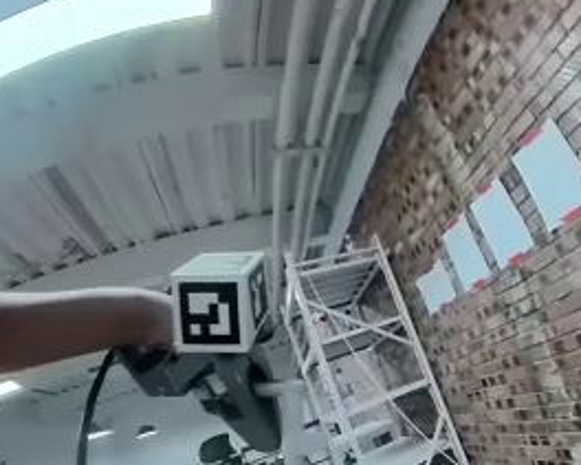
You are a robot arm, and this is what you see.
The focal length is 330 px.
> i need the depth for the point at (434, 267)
155.0 centimetres
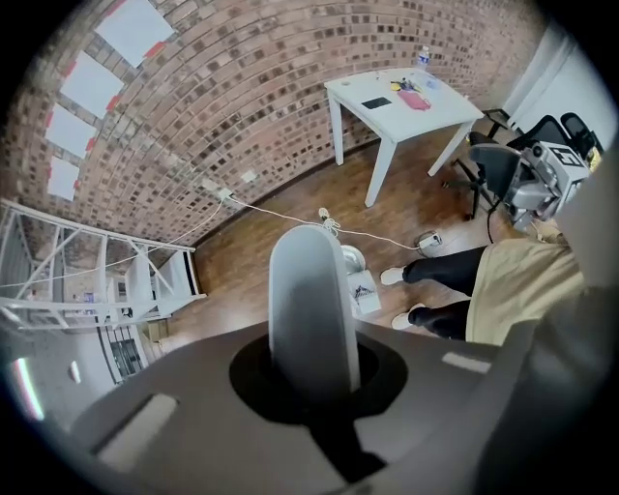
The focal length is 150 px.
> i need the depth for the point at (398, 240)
108.5 centimetres
